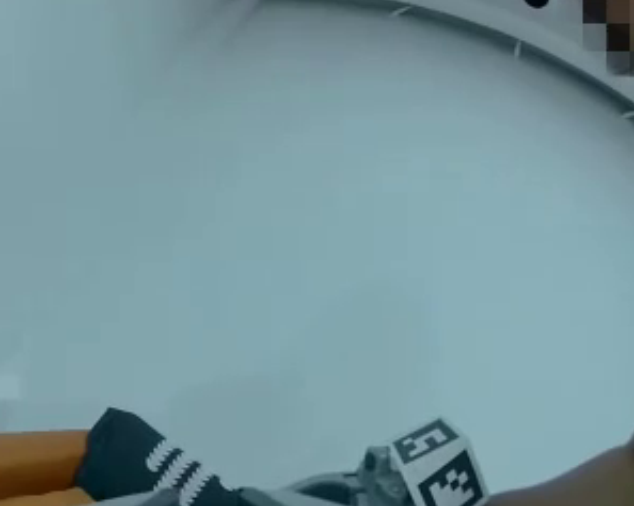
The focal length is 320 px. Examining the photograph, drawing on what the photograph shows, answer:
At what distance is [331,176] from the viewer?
3.560 feet

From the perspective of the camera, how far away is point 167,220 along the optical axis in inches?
40.08

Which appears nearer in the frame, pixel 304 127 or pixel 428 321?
pixel 428 321

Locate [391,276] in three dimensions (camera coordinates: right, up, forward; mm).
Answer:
(208, -61, 937)

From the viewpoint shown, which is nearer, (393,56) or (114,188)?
(114,188)

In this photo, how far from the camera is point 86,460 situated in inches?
22.42

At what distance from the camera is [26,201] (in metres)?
0.805

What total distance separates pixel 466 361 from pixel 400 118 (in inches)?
32.48

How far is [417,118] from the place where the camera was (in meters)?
1.198

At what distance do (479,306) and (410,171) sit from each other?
45.6cm

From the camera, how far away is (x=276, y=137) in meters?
1.165

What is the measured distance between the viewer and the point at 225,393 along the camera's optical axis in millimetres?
785

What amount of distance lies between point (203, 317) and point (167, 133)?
0.795 m

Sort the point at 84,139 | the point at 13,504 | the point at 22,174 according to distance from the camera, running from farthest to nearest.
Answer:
the point at 84,139, the point at 22,174, the point at 13,504

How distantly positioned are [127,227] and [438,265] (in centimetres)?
100.4

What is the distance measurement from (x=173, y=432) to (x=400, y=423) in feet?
1.999

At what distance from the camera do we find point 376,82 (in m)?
1.286

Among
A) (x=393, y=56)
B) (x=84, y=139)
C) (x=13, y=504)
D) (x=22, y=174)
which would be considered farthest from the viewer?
(x=393, y=56)

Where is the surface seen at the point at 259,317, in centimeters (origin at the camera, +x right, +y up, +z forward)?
(-15.5, -17.6, 88.1)

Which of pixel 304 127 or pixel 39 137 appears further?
pixel 304 127

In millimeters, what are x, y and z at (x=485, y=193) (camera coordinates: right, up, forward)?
(533, 197, 1061)

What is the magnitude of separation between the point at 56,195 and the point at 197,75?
82.6 cm

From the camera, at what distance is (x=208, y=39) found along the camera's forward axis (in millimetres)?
1452
